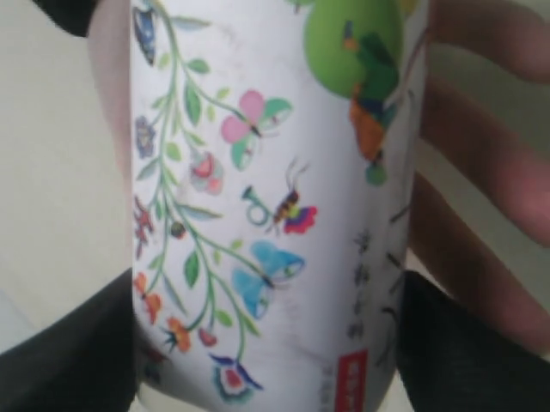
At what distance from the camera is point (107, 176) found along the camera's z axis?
0.282 m

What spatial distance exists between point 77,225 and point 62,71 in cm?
11.4

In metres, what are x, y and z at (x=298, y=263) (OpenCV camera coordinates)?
(0.005, 0.014, 0.078)

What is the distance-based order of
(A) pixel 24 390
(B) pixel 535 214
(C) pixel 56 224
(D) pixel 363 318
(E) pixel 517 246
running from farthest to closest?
(C) pixel 56 224, (E) pixel 517 246, (B) pixel 535 214, (D) pixel 363 318, (A) pixel 24 390

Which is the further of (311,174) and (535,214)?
(535,214)

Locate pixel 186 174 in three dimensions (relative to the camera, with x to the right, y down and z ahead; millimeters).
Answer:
(-17, -2, 81)

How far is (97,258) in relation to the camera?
1.054ft

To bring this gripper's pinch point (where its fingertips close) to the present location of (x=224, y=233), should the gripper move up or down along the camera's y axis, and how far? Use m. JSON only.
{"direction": "up", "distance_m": 0.023}

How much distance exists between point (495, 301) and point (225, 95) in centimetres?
8.8

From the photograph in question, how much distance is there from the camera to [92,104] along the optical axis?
264 millimetres

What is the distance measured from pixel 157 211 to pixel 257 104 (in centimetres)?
3.1

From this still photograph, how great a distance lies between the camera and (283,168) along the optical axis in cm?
7.5

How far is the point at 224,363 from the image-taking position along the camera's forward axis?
0.275 feet

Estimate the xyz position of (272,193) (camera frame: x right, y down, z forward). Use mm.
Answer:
(0, 1, 76)

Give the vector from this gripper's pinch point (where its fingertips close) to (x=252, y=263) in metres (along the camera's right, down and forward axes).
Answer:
(-0.006, -0.017, -0.041)

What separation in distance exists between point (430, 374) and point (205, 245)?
5.8cm

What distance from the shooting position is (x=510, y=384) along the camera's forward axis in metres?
0.067

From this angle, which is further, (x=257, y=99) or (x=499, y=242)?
(x=499, y=242)

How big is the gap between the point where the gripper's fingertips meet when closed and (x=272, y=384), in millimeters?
39

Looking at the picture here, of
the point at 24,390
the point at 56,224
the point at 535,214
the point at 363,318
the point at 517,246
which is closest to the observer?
the point at 24,390

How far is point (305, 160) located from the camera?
7.5 centimetres

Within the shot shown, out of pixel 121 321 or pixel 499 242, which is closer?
pixel 121 321

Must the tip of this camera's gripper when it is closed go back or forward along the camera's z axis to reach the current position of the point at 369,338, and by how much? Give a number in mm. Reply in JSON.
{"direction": "back", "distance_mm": 36}

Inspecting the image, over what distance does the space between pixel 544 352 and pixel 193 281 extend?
0.088m

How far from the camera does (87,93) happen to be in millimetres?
263

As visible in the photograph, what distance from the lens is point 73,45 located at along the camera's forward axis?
254mm

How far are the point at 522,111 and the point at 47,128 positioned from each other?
0.282 metres
